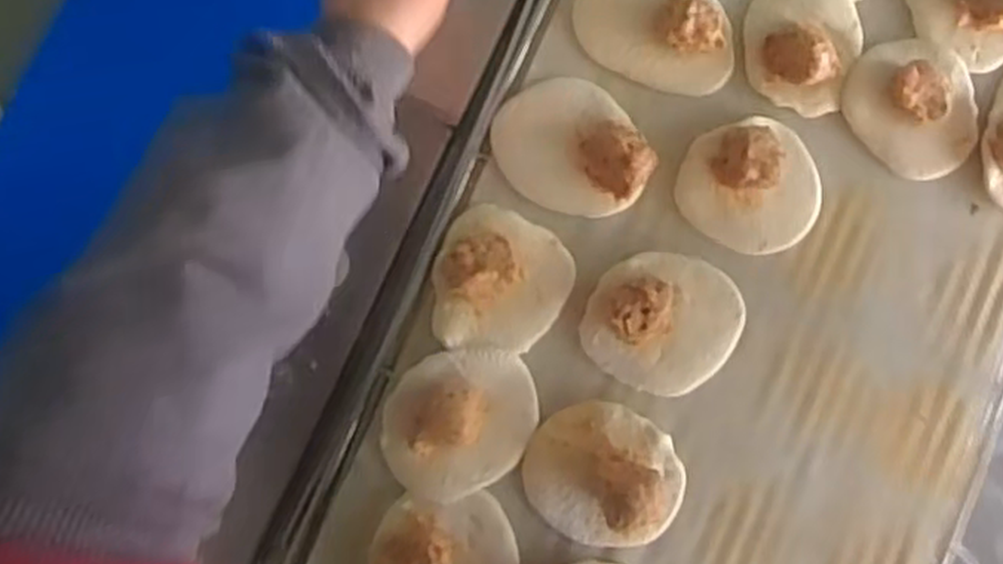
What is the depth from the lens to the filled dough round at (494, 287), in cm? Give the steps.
Opposite edges: (501, 207), (502, 349)
Physical size across the view: about 8.8 cm
Size in pixels = sqrt((502 - 501)^2 + (349 - 207)^2) = 142 px
Focal length: about 890 px
Distance from the camera = focal length * physical size / size in pixels = 890 * 8.8 / 142 = 55.2 cm
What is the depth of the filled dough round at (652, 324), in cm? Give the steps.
Opposite edges: (579, 324), (745, 324)
Physical size across the view: about 10.6 cm
Size in pixels = 745 - 579 = 166 px
Distance from the camera = focal length * physical size / size in pixels = 890 * 10.6 / 166 = 56.8 cm
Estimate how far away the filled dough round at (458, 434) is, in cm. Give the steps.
Opposite edges: (381, 420), (539, 420)
Physical size across the view: about 9.6 cm
Size in pixels = 539 - 381 = 158 px
Distance from the camera = focal length * physical size / size in pixels = 890 * 9.6 / 158 = 54.1 cm
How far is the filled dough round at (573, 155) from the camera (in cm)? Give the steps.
Opposite edges: (490, 152), (655, 152)
Physical size across the view: about 10.6 cm
Size in pixels = 655 - 490 = 165 px
Distance from the camera = focal length * physical size / size in pixels = 890 * 10.6 / 165 = 57.2 cm
